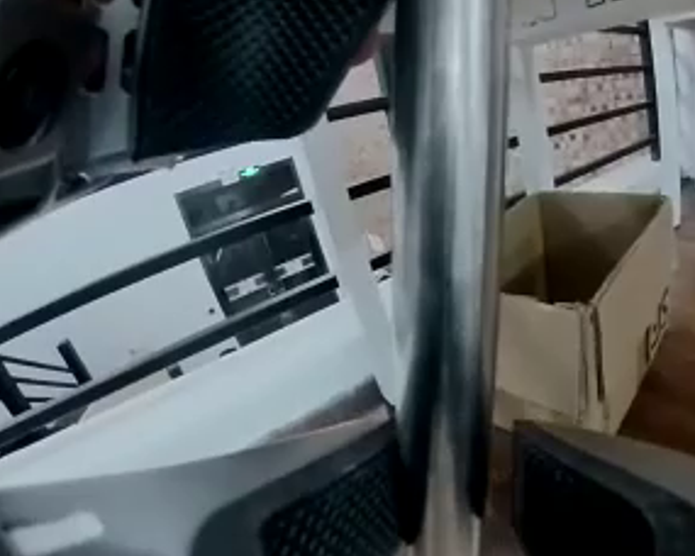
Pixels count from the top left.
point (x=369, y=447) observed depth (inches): 3.4
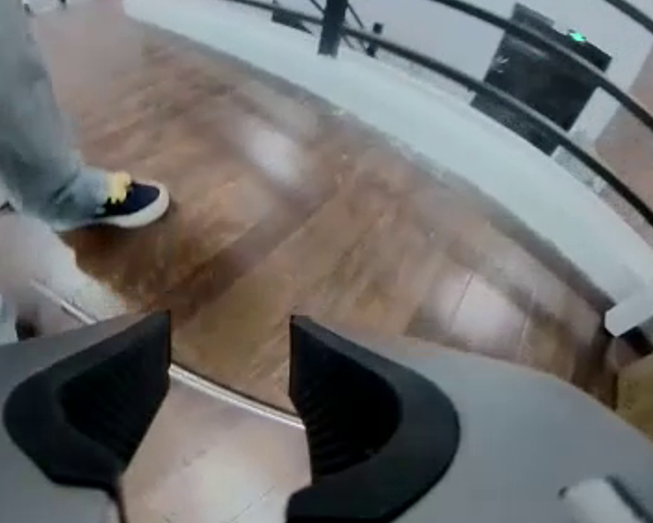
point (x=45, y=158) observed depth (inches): 9.5
